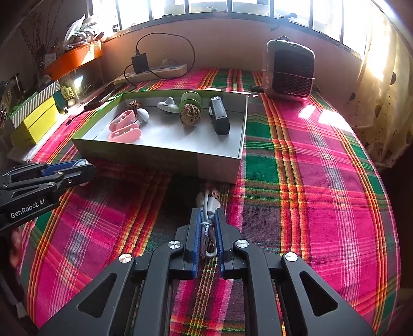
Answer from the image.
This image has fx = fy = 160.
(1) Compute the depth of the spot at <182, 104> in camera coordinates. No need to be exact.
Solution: roughly 215 mm
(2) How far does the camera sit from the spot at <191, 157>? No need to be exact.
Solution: roughly 140 mm
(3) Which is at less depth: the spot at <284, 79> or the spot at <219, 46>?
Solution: the spot at <284, 79>
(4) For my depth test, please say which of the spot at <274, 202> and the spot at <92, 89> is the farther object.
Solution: the spot at <92, 89>
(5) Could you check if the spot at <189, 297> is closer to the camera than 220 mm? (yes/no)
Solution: yes
